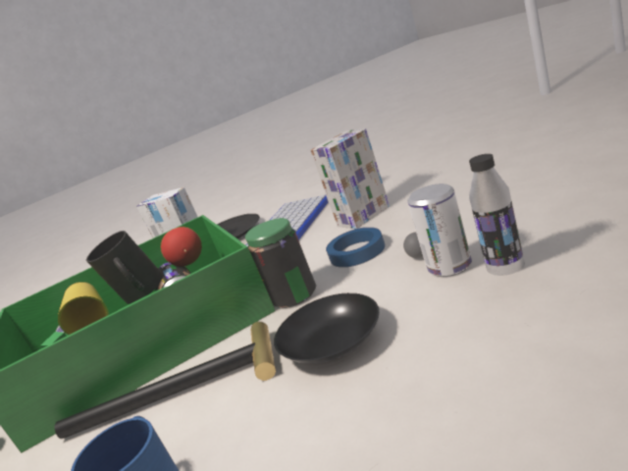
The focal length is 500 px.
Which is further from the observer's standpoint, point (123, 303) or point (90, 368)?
point (123, 303)

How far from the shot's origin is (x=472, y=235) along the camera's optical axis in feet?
2.660

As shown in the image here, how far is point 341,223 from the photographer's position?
3.378 feet

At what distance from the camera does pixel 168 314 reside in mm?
732

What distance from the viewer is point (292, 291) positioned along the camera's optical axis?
786mm

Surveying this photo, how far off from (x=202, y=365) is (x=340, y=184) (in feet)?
1.467

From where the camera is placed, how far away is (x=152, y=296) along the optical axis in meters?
0.718

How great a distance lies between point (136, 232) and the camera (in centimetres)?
160.2

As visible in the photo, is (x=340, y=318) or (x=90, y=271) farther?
(x=90, y=271)

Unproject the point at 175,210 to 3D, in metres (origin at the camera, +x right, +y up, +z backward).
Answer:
(-0.296, 0.053, -1.069)

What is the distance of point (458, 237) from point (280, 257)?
0.864 ft

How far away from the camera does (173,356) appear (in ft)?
2.456

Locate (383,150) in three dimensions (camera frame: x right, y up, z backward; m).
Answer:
(0.204, 0.251, -1.481)

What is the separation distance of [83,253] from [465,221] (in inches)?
48.09

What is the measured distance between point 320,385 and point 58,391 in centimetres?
37.1

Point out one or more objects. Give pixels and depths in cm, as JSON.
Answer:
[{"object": "bottle", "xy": [495, 218], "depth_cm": 64.6}, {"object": "hammer", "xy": [178, 383], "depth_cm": 67.5}, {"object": "cup", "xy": [80, 308], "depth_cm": 86.5}, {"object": "can", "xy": [440, 230], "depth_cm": 69.1}]

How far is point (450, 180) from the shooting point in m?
1.072

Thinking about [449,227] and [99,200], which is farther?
[99,200]
